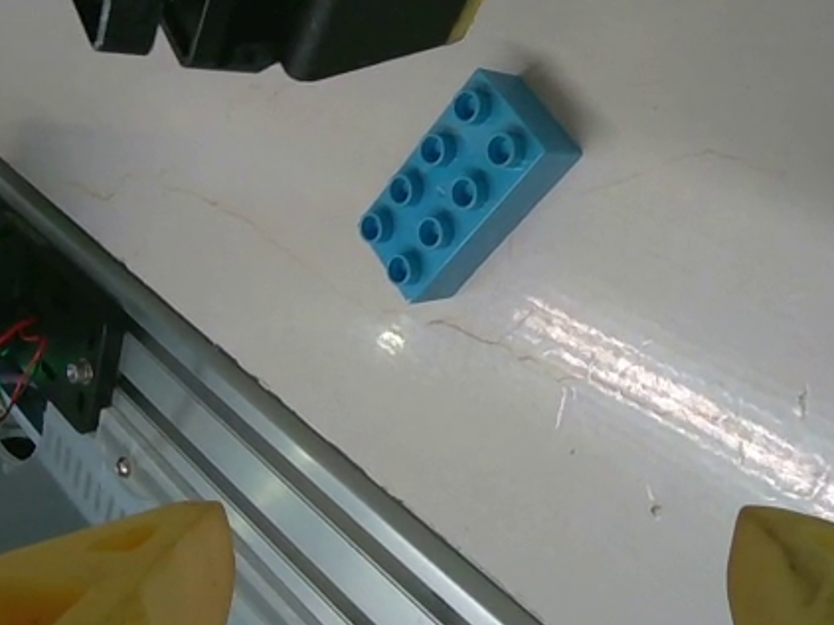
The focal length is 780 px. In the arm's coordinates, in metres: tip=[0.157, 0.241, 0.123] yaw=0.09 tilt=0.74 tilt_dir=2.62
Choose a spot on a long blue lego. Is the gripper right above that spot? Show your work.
Long blue lego: pixel (495, 153)
Where the gripper would land: (763, 380)
Offset right in the image: about -0.063 m
Offset up in the image: about 0.055 m
Image right, in the arm's axes = (cos(yaw), sin(yaw)) = (cos(0.09), sin(0.09)) = (0.996, 0.090)
Image up, in the arm's axes = (-sin(yaw), cos(yaw)) = (-0.090, 0.996)
Move = offset right * image right + offset up * image up = -0.063 * (0.996, 0.090) + 0.055 * (-0.090, 0.996) = (-0.068, 0.049) m
Goal = tip + move = (0.157, 0.241) + (-0.068, 0.049) = (0.089, 0.290) m
Distance to move = sqrt((-0.068)^2 + 0.049^2) = 0.084 m
Lined up (within 0.02 m)? 0.084 >= 0.02, so no
